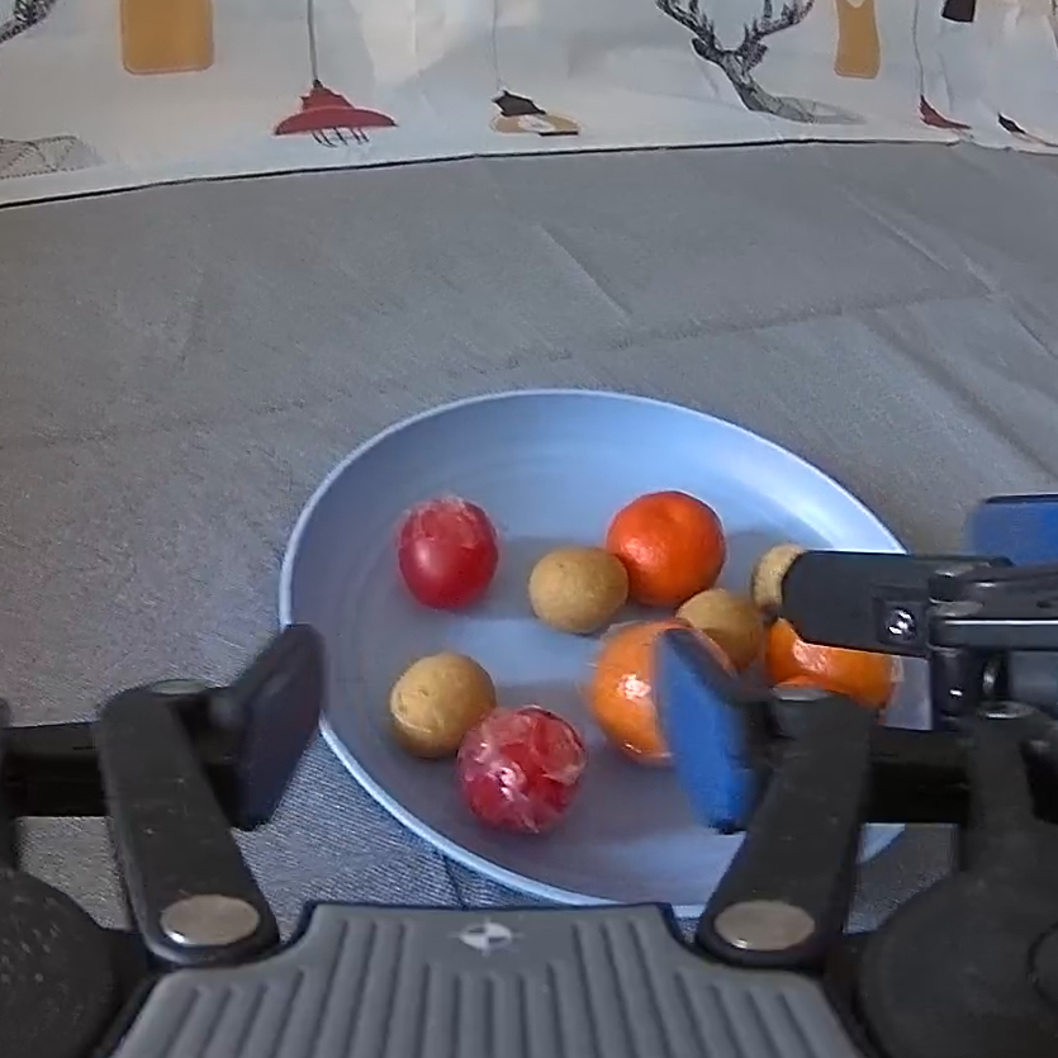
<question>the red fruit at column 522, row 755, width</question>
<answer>The red fruit at column 522, row 755 has a width of 2.9cm.</answer>
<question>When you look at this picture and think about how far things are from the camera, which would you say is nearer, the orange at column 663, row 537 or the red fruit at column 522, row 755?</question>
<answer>The nearer to the camera, of the orange at column 663, row 537 and the red fruit at column 522, row 755, is the red fruit.</answer>
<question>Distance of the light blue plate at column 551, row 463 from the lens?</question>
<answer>Looking through the camera, the light blue plate at column 551, row 463 is about 33.2cm away.</answer>
